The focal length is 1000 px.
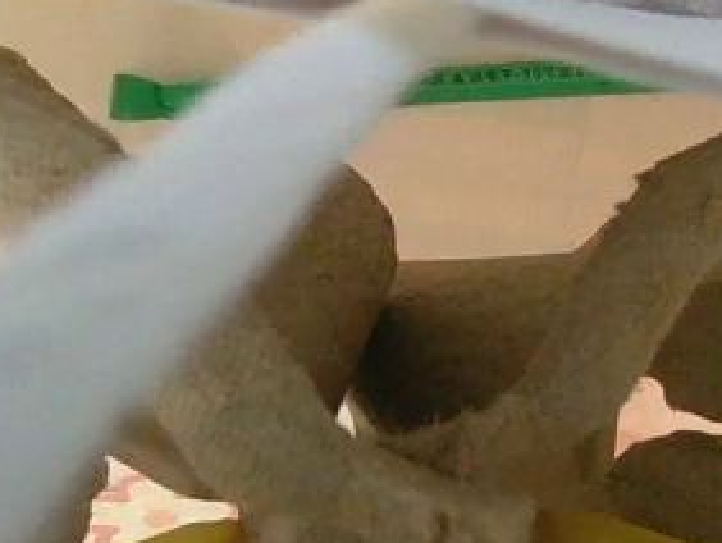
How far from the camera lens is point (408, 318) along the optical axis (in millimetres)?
129

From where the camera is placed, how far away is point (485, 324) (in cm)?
12.7

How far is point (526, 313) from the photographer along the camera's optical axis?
0.127 metres

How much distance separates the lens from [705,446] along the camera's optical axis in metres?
0.127

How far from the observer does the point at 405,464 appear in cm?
7.1

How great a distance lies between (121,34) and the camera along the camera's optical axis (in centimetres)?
31.4

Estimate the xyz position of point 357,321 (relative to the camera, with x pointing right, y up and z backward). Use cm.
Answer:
(0.0, -0.6, -12.0)

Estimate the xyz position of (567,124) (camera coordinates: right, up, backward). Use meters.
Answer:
(0.061, 0.044, -0.293)

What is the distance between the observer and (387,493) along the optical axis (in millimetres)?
69

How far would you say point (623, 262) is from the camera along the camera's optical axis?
79mm

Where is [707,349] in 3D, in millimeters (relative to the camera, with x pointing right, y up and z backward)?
(44, -10, -126)

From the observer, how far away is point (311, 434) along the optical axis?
2.82 inches
